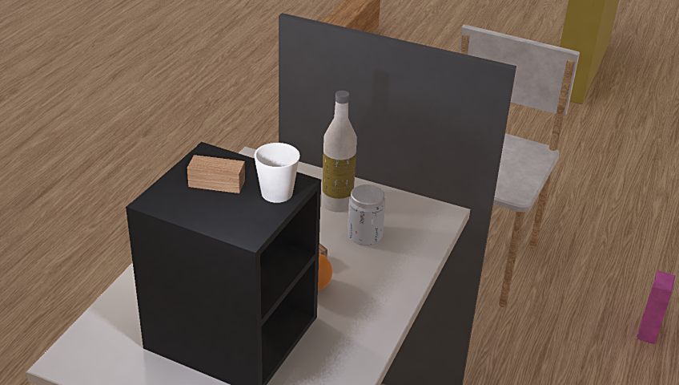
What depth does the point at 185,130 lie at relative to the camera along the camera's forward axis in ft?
13.809

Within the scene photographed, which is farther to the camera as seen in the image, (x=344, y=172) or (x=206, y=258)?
(x=344, y=172)

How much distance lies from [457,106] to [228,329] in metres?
0.965

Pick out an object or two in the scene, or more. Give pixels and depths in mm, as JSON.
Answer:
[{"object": "cup", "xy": [276, 177], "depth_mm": 1584}, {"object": "block", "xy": [216, 174], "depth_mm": 1628}]

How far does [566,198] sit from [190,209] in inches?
102.16

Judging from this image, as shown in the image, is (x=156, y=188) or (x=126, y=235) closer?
(x=156, y=188)

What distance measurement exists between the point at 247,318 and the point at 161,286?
0.593 ft

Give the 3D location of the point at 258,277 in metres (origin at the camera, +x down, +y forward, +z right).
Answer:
(0.143, 1.551, -0.137)

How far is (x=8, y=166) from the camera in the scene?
3924 mm

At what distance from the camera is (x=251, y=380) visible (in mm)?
1698

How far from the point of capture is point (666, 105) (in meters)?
4.563

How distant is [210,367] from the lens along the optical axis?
173.5cm

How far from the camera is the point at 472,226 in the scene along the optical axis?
2.517m

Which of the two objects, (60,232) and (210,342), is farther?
(60,232)

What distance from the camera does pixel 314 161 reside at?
2.621 meters

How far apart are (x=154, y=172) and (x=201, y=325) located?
2.340 meters

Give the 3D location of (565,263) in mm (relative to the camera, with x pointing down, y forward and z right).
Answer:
(273, 3540, 873)

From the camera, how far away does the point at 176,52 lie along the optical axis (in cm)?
482.0
